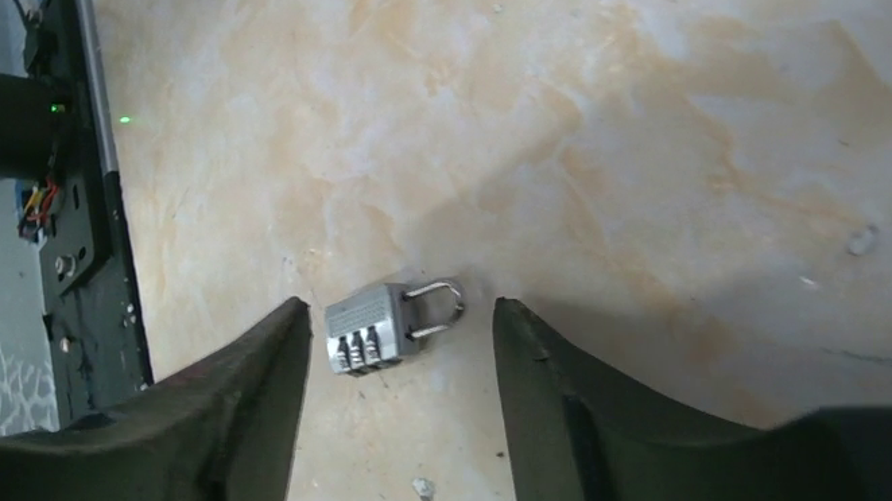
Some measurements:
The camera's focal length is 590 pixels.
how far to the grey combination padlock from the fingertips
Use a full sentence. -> The Euclidean distance from the gripper fingertips to the grey combination padlock is 2.8cm.
